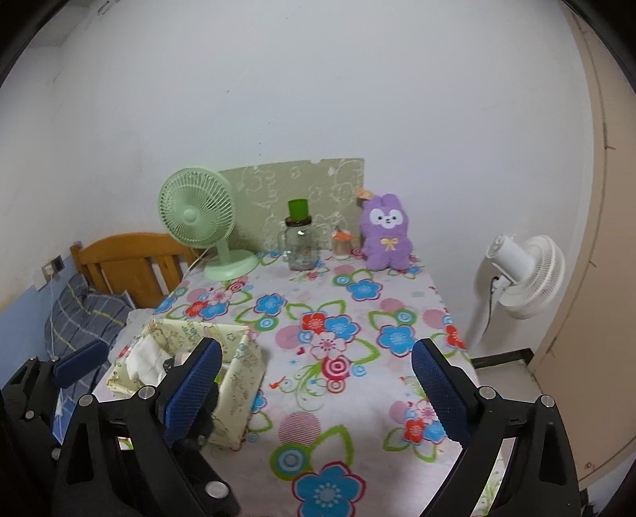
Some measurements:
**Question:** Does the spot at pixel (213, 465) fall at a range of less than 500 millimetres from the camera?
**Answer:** Yep

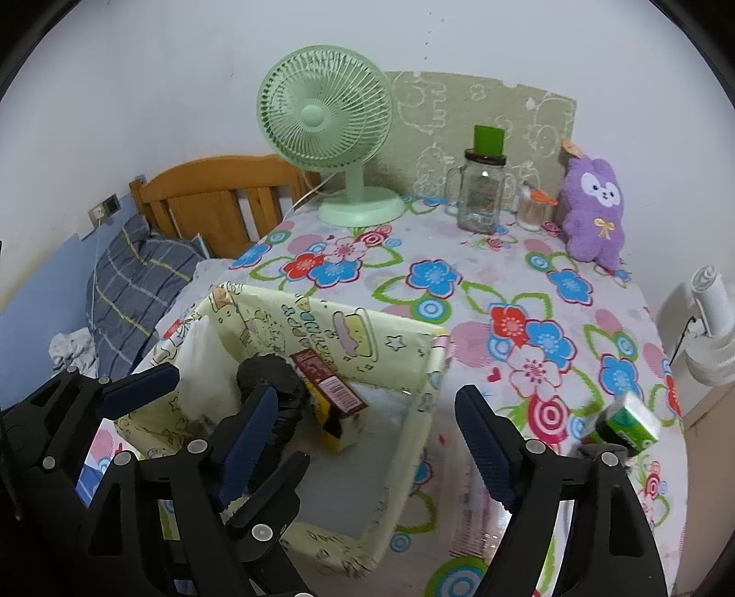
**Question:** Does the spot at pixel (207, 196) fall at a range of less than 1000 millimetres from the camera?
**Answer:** Yep

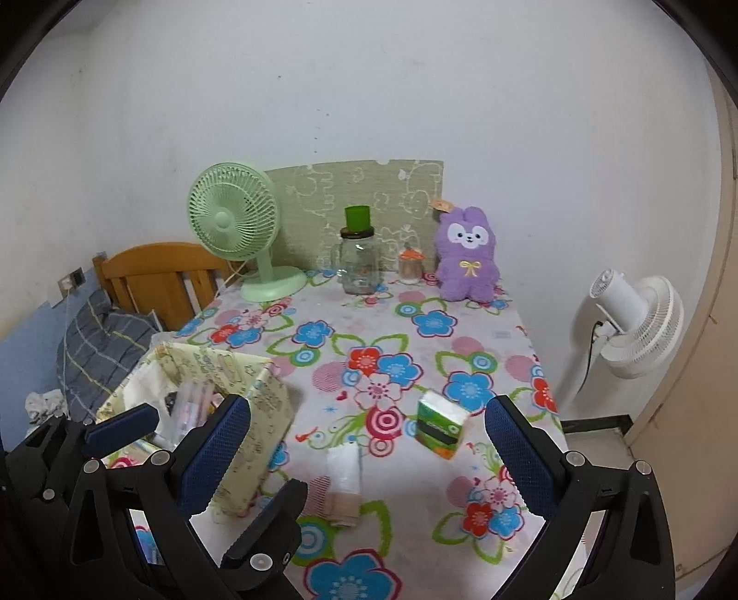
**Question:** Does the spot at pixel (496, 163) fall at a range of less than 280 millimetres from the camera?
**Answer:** Nope

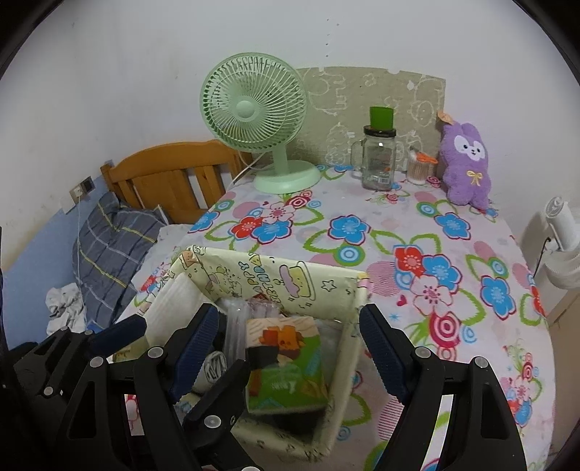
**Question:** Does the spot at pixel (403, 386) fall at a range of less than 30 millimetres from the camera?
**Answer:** Nope

